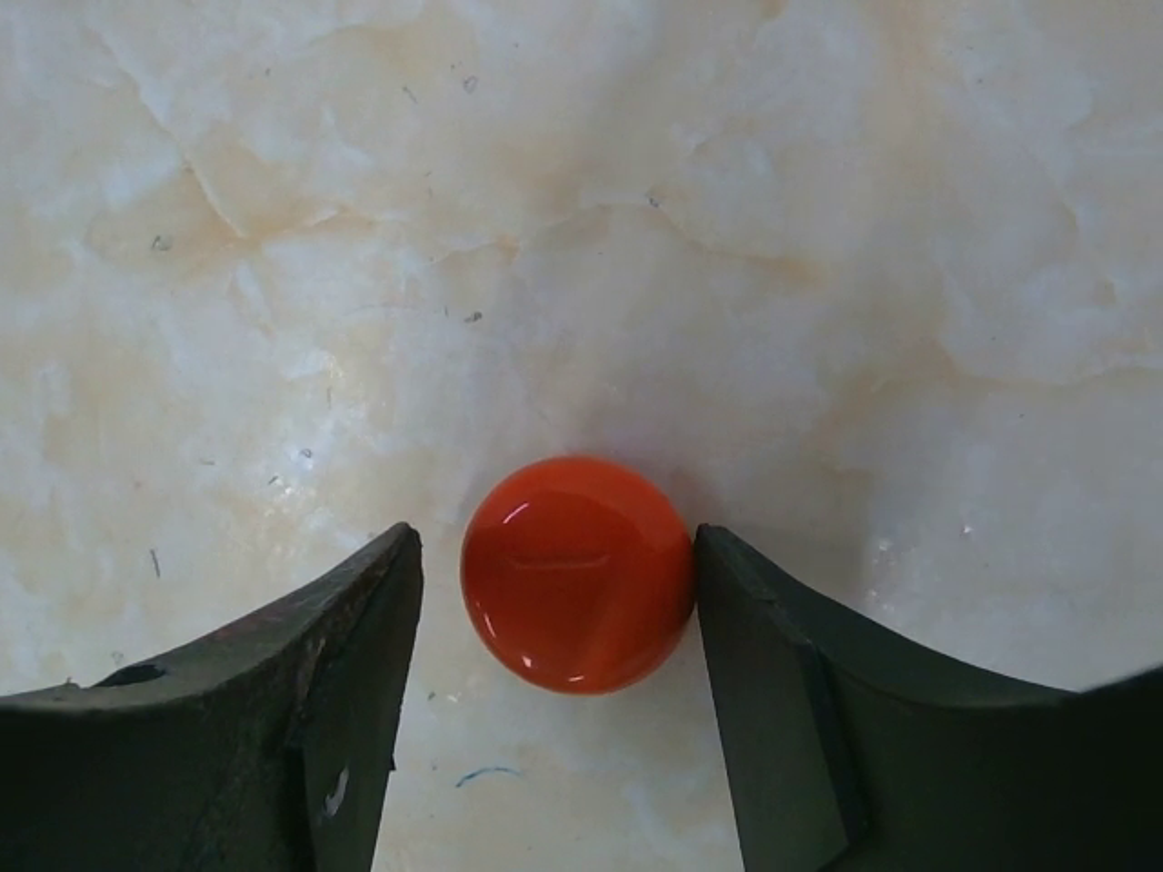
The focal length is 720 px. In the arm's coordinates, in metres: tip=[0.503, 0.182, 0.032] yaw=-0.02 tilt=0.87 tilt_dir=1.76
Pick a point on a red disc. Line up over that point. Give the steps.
Red disc: at (575, 558)
Where the gripper would land: (563, 538)
Gap right in the image ≈ 0.005 m
Gap up in the image ≈ -0.003 m
Image right, in the arm's axes = (cos(yaw), sin(yaw)) = (cos(-0.02), sin(-0.02)) = (1.000, -0.020)
Image up, in the arm's axes = (-sin(yaw), cos(yaw)) = (0.020, 1.000)
Move = gap right × image right + gap up × image up = 0.005 × (1.000, -0.020) + (-0.003) × (0.020, 1.000) = (0.005, -0.003) m
New position = tip + move = (0.503, 0.182) + (0.005, -0.003) = (0.508, 0.179) m
Distance to move = √(0.005² + (-0.003)²) = 0.006 m
Lined up before moving (within 0.02 m)? 0.006 < 0.02, so yes
